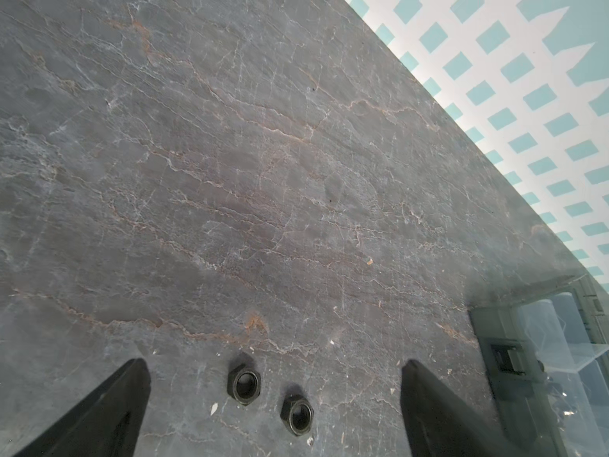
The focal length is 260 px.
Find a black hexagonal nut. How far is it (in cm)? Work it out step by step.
Location: (244, 378)
Edge pixels: (230, 372), (258, 396)
Size in the image = sqrt((258 - 230)**2 + (396 - 372)**2) = 37 px
Physical size ~ 2.5 cm
Distance from the camera = focal length * physical size / size in the image = 260 * 2.5 / 37 = 17.6 cm
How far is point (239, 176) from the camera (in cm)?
23.5
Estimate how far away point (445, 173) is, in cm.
39.0
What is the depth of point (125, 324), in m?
0.167
